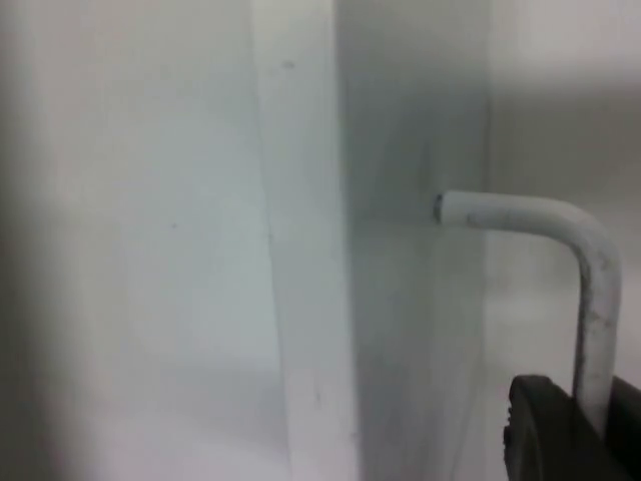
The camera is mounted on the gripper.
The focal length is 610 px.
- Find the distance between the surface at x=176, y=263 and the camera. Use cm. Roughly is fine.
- About 21 cm
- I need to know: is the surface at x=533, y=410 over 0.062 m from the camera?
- Yes
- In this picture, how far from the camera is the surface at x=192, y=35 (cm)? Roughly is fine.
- About 19 cm
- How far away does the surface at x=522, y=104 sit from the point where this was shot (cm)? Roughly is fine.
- About 14 cm
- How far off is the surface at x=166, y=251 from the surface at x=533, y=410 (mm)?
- About 145 mm
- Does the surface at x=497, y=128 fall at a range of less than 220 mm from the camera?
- Yes
